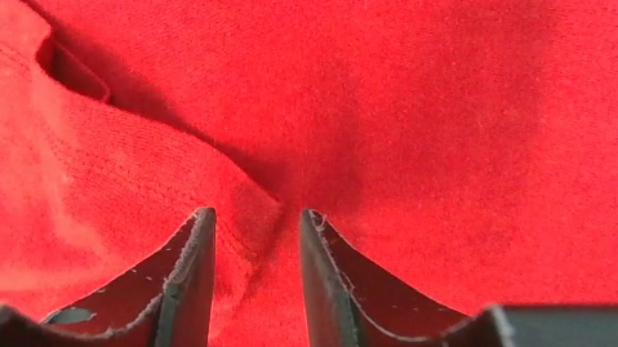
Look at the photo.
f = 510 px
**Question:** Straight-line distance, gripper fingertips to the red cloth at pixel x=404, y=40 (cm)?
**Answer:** 7 cm.

